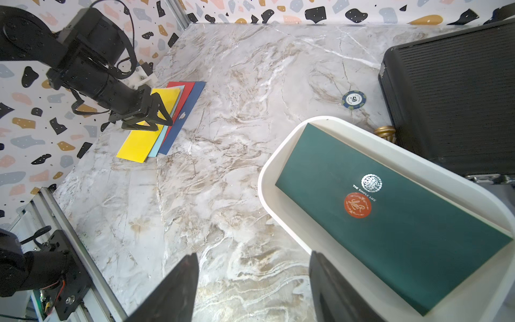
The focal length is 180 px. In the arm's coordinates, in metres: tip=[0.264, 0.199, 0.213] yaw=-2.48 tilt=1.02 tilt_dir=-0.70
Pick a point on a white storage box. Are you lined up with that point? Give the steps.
White storage box: at (279, 156)
Going straight down, the gripper lands at: (298, 269)
Error right in the picture ≈ -0.005 m
Error up in the picture ≈ 0.141 m
Picture right, in the arm's axes = (cos(yaw), sin(yaw)) = (cos(-2.48), sin(-2.48)) = (-0.789, -0.614)
Picture up, in the arm's axes = (-sin(yaw), cos(yaw)) = (0.614, -0.789)
Move = error right × picture right + error up × picture up = -0.005 × (-0.789, -0.614) + 0.141 × (0.614, -0.789) = (0.091, -0.108) m
Target = tip + move = (0.264, 0.199) + (0.091, -0.108) = (0.355, 0.091) m
Length of the move = √(0.091² + (-0.108)²) = 0.141 m
Lined up (within 0.02 m)? 0.141 ≥ 0.02, so no
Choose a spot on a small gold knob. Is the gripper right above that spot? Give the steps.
Small gold knob: at (385, 130)
Going straight down, the gripper lands at: (298, 269)
Error right in the picture ≈ 0.153 m
Error up in the picture ≈ 0.171 m
Picture right, in the arm's axes = (cos(yaw), sin(yaw)) = (cos(-2.48), sin(-2.48)) = (-0.789, -0.614)
Picture up, in the arm's axes = (-sin(yaw), cos(yaw)) = (0.614, -0.789)
Move = error right × picture right + error up × picture up = 0.153 × (-0.789, -0.614) + 0.171 × (0.614, -0.789) = (-0.016, -0.229) m
Target = tip + move = (0.264, 0.199) + (-0.016, -0.229) = (0.248, -0.030) m
Length of the move = √((-0.016)² + (-0.229)²) = 0.230 m
Lined up (within 0.02 m)? 0.230 ≥ 0.02, so no
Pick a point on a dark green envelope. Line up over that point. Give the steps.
Dark green envelope: at (389, 223)
Going straight down, the gripper lands at: (298, 269)
Error right in the picture ≈ 0.114 m
Error up in the picture ≈ 0.043 m
Picture right, in the arm's axes = (cos(yaw), sin(yaw)) = (cos(-2.48), sin(-2.48)) = (-0.789, -0.614)
Picture up, in the arm's axes = (-sin(yaw), cos(yaw)) = (0.614, -0.789)
Move = error right × picture right + error up × picture up = 0.114 × (-0.789, -0.614) + 0.043 × (0.614, -0.789) = (-0.064, -0.104) m
Target = tip + move = (0.264, 0.199) + (-0.064, -0.104) = (0.200, 0.095) m
Length of the move = √((-0.064)² + (-0.104)²) = 0.122 m
Lined up to begin with (within 0.02 m)? 0.122 ≥ 0.02, so no
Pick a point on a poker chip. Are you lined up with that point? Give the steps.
Poker chip: at (354, 100)
Going straight down, the gripper lands at: (298, 269)
Error right in the picture ≈ 0.135 m
Error up in the picture ≈ 0.258 m
Picture right, in the arm's axes = (cos(yaw), sin(yaw)) = (cos(-2.48), sin(-2.48)) = (-0.789, -0.614)
Picture up, in the arm's axes = (-sin(yaw), cos(yaw)) = (0.614, -0.789)
Move = error right × picture right + error up × picture up = 0.135 × (-0.789, -0.614) + 0.258 × (0.614, -0.789) = (0.052, -0.286) m
Target = tip + move = (0.264, 0.199) + (0.052, -0.286) = (0.316, -0.087) m
Length of the move = √(0.052² + (-0.286)²) = 0.291 m
Lined up (within 0.02 m)? 0.291 ≥ 0.02, so no
